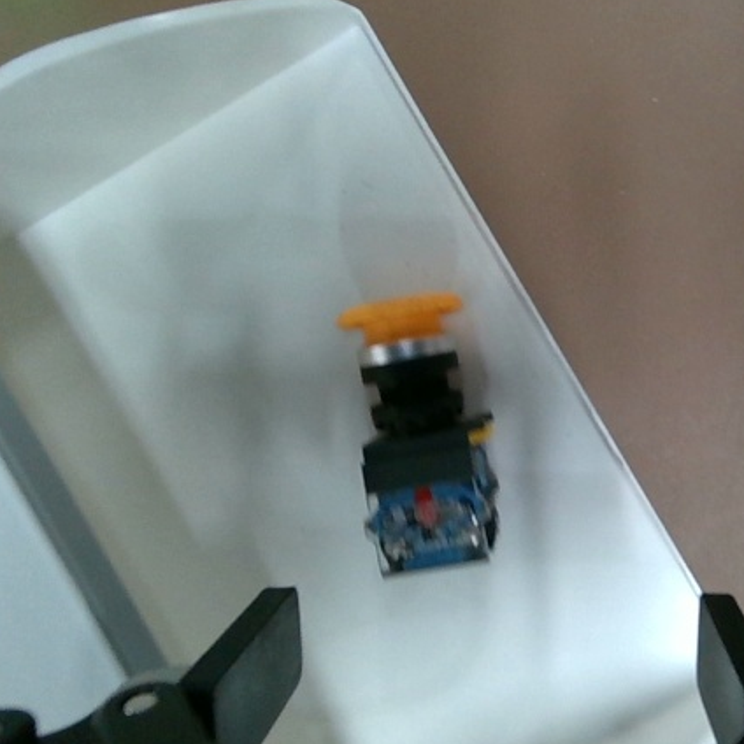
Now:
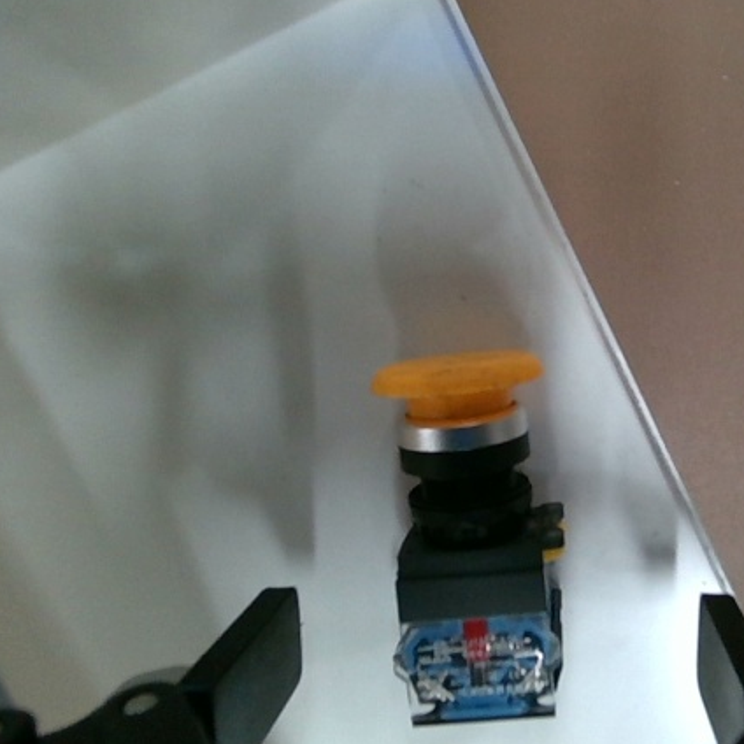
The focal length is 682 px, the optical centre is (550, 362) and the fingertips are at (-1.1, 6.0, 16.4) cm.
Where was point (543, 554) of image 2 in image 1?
[468, 434]
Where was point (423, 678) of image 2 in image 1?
[388, 539]
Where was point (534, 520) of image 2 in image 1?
[463, 414]
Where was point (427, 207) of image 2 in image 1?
[374, 199]
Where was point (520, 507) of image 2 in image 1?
[450, 404]
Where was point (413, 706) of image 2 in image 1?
[381, 562]
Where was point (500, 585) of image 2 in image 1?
[438, 461]
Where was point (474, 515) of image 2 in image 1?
[414, 408]
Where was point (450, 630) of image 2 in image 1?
[404, 499]
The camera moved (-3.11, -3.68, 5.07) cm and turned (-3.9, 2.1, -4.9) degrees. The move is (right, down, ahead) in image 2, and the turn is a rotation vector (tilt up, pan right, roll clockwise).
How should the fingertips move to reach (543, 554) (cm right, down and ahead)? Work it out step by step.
Same point in image 1: (468, 434)
Lens distortion: small
Corrected for the turn = (468, 434) rotated by (3.9, -2.1, 4.9) degrees = (439, 379)
Shift in y = 379 - 554 = -175 px
Pixels from centre = 379 - 362 = 17 px
Depth = (focal length × move down - pixels from centre × move ahead) / shift = (682 × (-3.68) - 17 × 5.07) / (-175) = (-2509.76 - 86.19) / (-175) = -2595.95 / (-175) = 14.8 cm
Right of the camera = (x - centre x) × depth / focal length = (543 - 550) × 14.8 / 682 = -0.2 cm
Down from the camera = (y - centre y) × depth / focal length = (554 - 362) × 14.8 / 682 = 4.2 cm
From the fingertips = (right, down, depth) - fingertips = (-0.2, 4.2, 14.8) - (-1.1, 6.0, 16.4) = (0.9, -1.8, -1.6) cm
Between the fingers? no
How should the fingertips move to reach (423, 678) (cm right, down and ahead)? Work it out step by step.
Same point in image 1: (388, 539)
Lens distortion: small
Corrected for the turn = (388, 539) rotated by (3.9, -2.1, 4.9) degrees = (351, 476)
Shift in y = 476 - 678 = -202 px
Pixels from centre = 476 - 362 = 114 px
Depth = (focal length × move down - pixels from centre × move ahead) / shift = (682 × (-3.68) - 114 × 5.07) / (-202) = (-2509.76 - 577.98) / (-202) = -3087.74 / (-202) = 15.3 cm
Right of the camera = (x - centre x) × depth / focal length = (423 - 550) × 15.3 / 682 = -2.8 cm
Down from the camera = (y - centre y) × depth / focal length = (678 - 362) × 15.3 / 682 = 7.1 cm
From the fingertips = (right, down, depth) - fingertips = (-2.8, 7.1, 15.3) - (-1.1, 6.0, 16.4) = (-1.7, 1.1, -1.1) cm
Between the fingers? maybe
